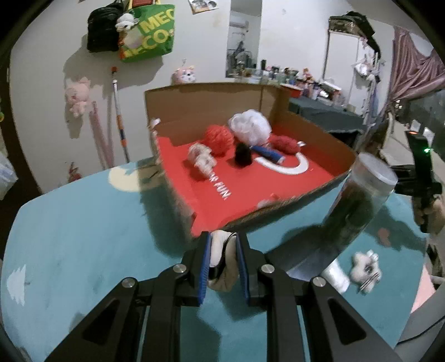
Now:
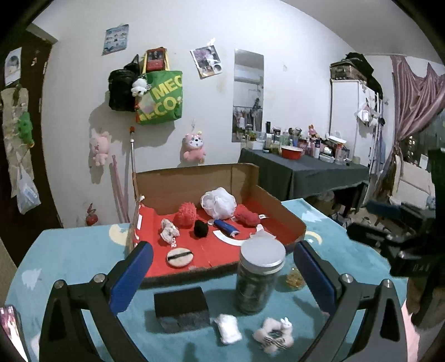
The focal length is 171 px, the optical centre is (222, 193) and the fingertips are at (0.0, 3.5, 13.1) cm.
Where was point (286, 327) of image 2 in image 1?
[374, 260]
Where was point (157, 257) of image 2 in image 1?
[201, 196]
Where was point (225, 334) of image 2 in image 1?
[336, 282]
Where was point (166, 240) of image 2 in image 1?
[205, 171]
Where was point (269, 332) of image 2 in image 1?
[363, 269]
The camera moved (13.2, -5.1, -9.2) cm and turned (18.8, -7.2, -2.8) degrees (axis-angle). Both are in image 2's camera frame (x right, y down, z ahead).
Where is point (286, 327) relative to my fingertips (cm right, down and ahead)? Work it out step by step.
In image 1: (374, 260)
Lens distortion: too large to triangulate
Depth by eye ≈ 17.7 cm
Right of the camera ≈ 9.1 cm
Down from the camera ≈ 19.4 cm
Offset = (right, down, depth) - fingertips = (9.1, 19.4, 17.7) - (0.0, 3.5, 13.1) = (9.1, 15.9, 4.6) cm
Would closing now pinch that exact spot? no
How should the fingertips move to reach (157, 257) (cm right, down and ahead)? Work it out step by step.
In image 1: (201, 196)
Lens distortion: too large to triangulate
Depth by eye ≈ 31.9 cm
Right of the camera ≈ -13.7 cm
Down from the camera ≈ 13.5 cm
Offset = (right, down, depth) - fingertips = (-13.7, 13.5, 31.9) - (0.0, 3.5, 13.1) = (-13.7, 10.0, 18.8) cm
Would closing now pinch that exact spot? no
